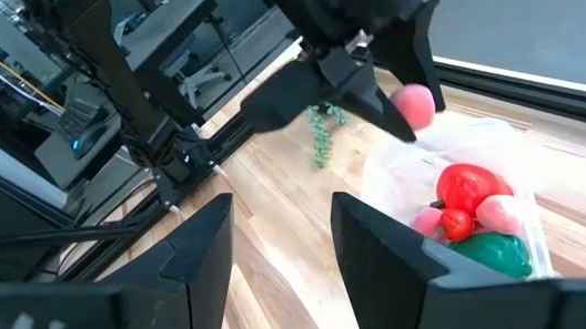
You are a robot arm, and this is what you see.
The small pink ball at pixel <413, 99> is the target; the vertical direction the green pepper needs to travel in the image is up.
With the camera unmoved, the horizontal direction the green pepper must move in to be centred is left.
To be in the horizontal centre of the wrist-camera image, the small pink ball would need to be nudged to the left.
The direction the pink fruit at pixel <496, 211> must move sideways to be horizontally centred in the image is left.
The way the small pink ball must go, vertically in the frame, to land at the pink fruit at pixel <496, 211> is down.
